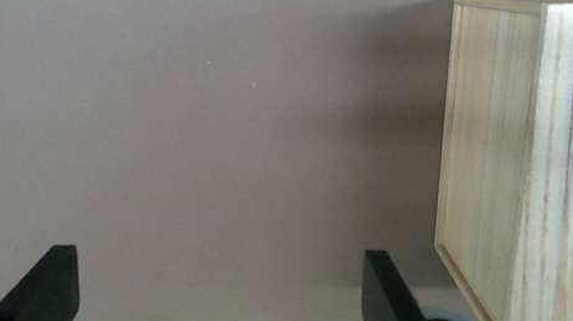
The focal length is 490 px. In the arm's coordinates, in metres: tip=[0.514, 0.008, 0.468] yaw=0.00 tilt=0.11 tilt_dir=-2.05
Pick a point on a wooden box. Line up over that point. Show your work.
Wooden box: at (542, 179)
Where the gripper would land: (263, 74)
Error right in the image: about 0.253 m
Error up in the image: about -0.065 m
Image right, in the arm's axes = (cos(yaw), sin(yaw)) = (cos(0.00), sin(0.00)) = (1.000, 0.000)
Image up, in the arm's axes = (-sin(yaw), cos(yaw)) = (0.000, 1.000)
Move = error right * image right + error up * image up = 0.253 * (1.000, 0.000) + (-0.065) * (0.000, 1.000) = (0.253, -0.065) m
Target = tip + move = (0.514, 0.008) + (0.253, -0.065) = (0.767, -0.057) m
Distance to move = sqrt(0.253^2 + (-0.065)^2) = 0.261 m
Lined up to begin with (within 0.02 m)? 0.261 >= 0.02, so no
